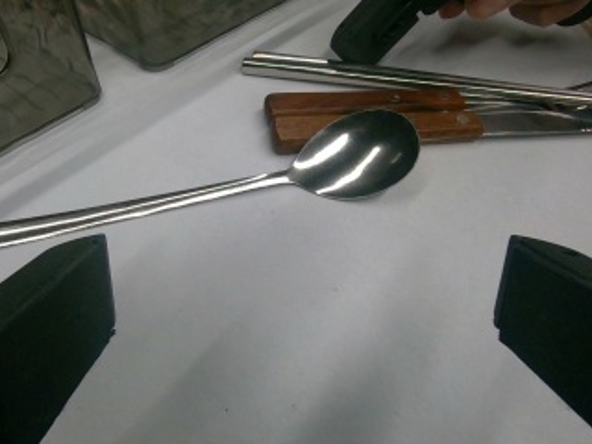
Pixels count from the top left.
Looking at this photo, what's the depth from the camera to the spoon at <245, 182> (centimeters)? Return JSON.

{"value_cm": 16.7}

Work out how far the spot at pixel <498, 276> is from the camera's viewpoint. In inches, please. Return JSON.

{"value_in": 6.1}

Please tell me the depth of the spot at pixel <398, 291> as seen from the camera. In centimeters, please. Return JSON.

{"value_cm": 14.5}

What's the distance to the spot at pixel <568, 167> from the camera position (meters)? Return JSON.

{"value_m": 0.196}

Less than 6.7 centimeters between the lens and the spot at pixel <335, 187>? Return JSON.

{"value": false}

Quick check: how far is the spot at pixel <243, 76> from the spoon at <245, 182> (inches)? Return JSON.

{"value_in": 3.0}

